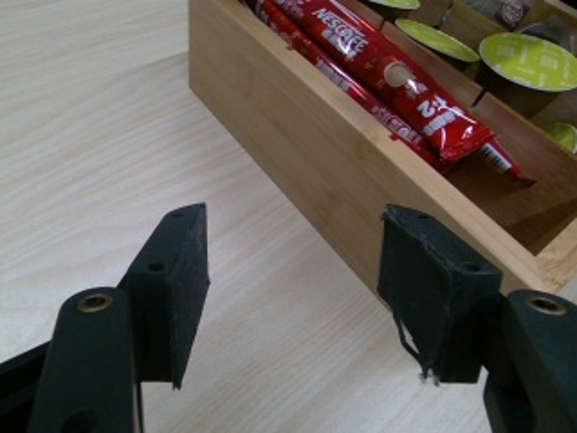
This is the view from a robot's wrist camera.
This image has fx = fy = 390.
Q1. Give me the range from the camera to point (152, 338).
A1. Estimated at 7 cm.

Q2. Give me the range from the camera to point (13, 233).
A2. Estimated at 19 cm.

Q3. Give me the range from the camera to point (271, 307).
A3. Estimated at 19 cm.

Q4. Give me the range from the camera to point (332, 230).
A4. Estimated at 21 cm.

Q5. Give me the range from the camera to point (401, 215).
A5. Estimated at 10 cm.

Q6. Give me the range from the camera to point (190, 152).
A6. Estimated at 24 cm.

